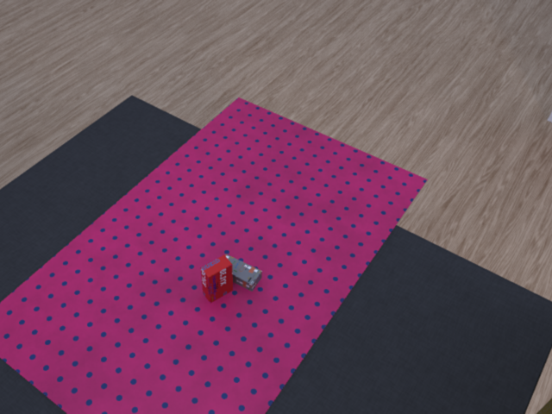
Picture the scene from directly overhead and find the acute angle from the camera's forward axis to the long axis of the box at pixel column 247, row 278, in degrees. 65
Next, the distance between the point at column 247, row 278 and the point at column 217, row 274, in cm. 7
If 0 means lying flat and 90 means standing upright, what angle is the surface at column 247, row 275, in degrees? 1
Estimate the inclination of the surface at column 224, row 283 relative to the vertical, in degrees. 0
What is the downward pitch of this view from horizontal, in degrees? 48
